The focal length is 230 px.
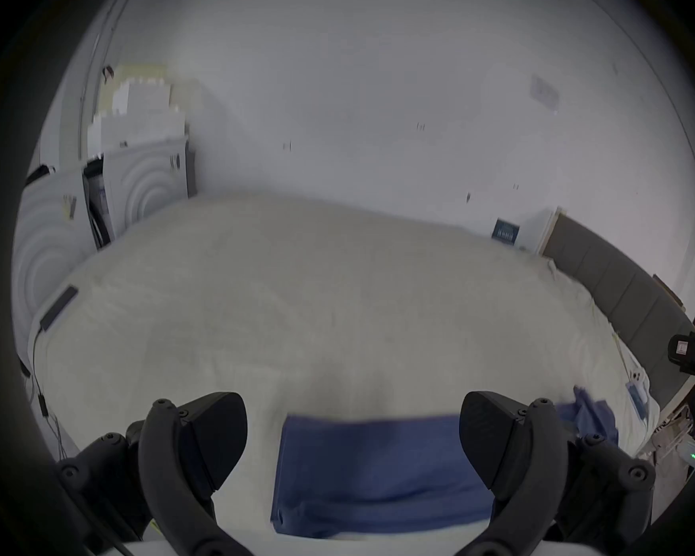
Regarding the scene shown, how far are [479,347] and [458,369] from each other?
8.7 cm

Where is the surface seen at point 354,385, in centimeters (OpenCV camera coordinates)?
(1.0, 15.3, 29.6)

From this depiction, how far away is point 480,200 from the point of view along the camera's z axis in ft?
3.421

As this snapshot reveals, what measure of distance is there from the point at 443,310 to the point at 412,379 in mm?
204

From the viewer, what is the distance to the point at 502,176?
948mm

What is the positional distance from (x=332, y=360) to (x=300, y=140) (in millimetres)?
1084

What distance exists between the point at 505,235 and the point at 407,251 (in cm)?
87.2

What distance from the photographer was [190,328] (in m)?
0.323

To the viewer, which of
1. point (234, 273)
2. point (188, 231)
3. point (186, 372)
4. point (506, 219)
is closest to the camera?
point (186, 372)

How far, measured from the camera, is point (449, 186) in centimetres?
103.3

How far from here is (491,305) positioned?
50.7 centimetres

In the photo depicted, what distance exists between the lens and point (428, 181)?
1038 mm

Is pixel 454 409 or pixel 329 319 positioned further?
pixel 329 319

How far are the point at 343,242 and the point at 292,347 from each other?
406 mm

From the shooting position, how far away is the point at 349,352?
13.53 inches

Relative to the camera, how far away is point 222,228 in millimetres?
648

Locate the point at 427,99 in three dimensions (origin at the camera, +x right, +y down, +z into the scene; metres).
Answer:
(0.373, -0.866, 0.815)

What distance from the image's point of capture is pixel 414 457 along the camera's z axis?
21.0 cm

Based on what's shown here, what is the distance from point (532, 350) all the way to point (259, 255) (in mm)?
707

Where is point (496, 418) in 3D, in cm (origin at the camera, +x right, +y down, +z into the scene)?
(5.4, 5.1, 6.0)

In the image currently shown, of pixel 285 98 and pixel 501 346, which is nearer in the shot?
pixel 501 346

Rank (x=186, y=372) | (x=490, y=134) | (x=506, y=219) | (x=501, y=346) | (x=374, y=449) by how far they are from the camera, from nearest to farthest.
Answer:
(x=374, y=449) → (x=186, y=372) → (x=501, y=346) → (x=490, y=134) → (x=506, y=219)

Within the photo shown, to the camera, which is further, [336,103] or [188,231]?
[336,103]
